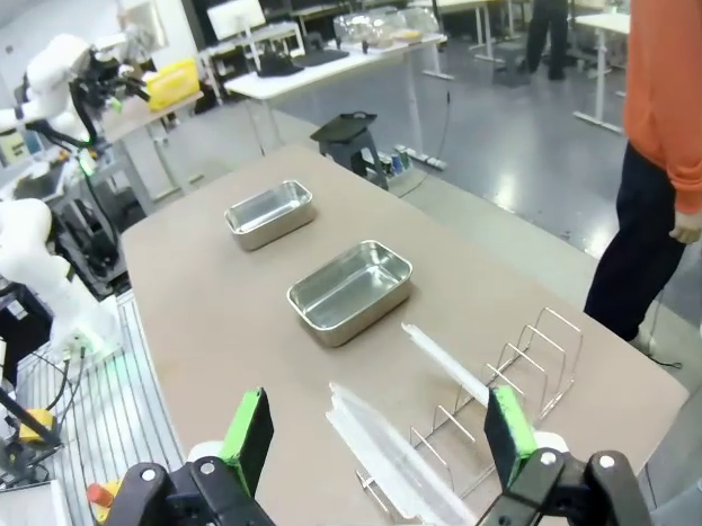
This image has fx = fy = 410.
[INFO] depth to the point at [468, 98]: 322.5 cm
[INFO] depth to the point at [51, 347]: 88.3 cm
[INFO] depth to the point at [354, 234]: 80.0 cm
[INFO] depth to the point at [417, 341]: 53.8 cm
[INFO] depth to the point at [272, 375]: 59.9 cm
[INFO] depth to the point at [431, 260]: 68.0 cm
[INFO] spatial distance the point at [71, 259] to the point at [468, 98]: 339.0 cm
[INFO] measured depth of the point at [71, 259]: 249.6 cm
